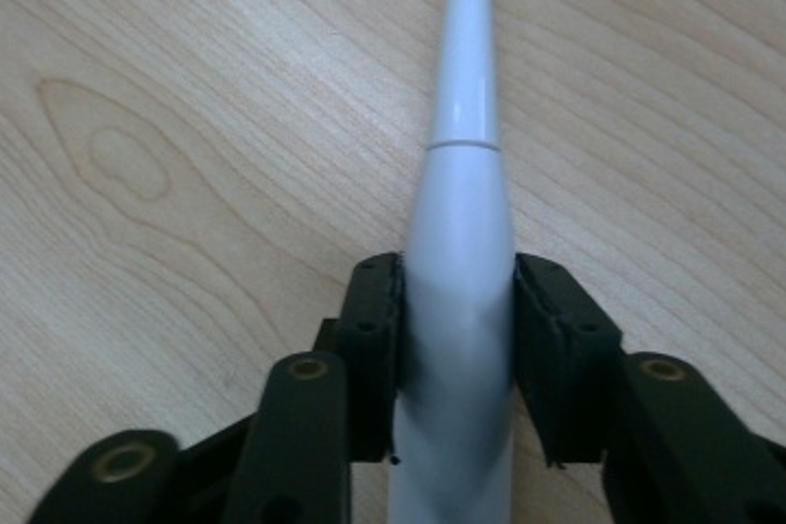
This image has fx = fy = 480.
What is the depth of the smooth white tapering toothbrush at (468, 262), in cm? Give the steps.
Physical span ≈ 2.0 cm
Opposite edges: (405, 260), (512, 264)
Apparent span = √((512 − 405)² + (264 − 260)²) = 107 px
Depth = focal length × physical span / apparent span = 480 × 2.0 / 107 = 9.0 cm
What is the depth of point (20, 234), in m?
0.119
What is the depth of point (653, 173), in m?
0.112
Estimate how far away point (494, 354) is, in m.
0.086
